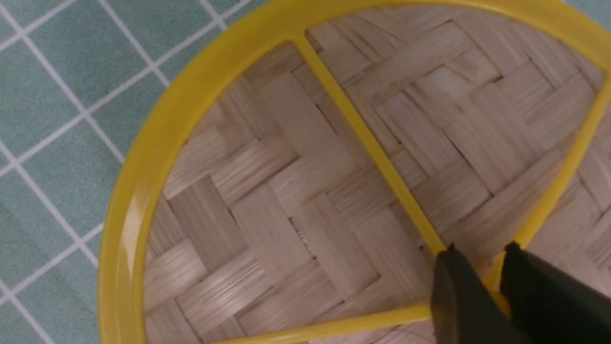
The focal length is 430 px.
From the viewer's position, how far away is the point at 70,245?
0.700 ft

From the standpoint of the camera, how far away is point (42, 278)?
212mm

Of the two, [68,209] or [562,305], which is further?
[68,209]

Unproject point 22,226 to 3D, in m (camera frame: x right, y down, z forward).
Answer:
(-0.143, 0.023, 0.213)

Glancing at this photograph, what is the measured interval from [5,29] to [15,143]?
0.06 metres

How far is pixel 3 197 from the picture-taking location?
0.21 meters

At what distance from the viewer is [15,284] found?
0.21 metres

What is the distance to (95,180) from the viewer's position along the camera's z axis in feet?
0.71

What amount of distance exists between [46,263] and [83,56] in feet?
0.34

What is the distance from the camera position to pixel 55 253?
0.21m

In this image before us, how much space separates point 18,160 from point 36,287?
6.3cm

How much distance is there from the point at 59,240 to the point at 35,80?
81 mm

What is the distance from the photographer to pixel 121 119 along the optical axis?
0.22 metres

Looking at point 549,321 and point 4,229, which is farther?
point 4,229

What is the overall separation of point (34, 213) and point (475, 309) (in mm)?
212

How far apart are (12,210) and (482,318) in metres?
0.22

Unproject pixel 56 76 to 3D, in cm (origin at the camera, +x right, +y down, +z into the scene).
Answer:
(-13.0, -5.2, 21.9)

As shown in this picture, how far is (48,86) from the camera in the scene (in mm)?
218

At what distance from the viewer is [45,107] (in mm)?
217

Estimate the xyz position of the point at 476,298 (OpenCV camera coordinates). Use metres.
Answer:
(0.033, 0.024, 0.088)

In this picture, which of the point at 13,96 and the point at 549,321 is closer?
the point at 549,321
